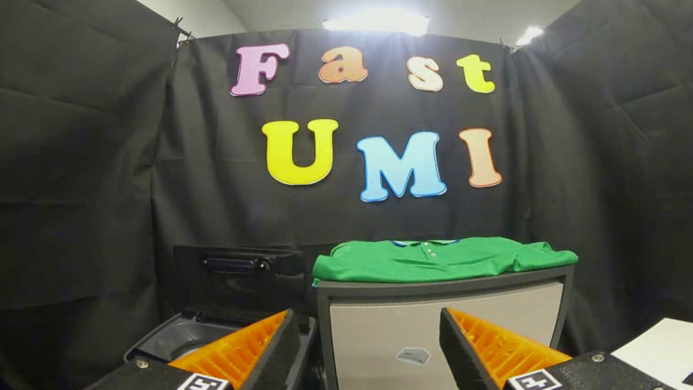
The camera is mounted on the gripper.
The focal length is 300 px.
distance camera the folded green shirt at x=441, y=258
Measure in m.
0.490 m

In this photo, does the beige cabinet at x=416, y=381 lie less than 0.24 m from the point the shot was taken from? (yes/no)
no

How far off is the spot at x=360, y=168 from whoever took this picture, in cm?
125.0 cm

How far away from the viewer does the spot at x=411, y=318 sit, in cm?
37.3 cm

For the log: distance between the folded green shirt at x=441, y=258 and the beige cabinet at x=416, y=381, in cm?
24.7 cm

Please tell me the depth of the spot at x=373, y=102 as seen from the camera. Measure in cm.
127.0 cm

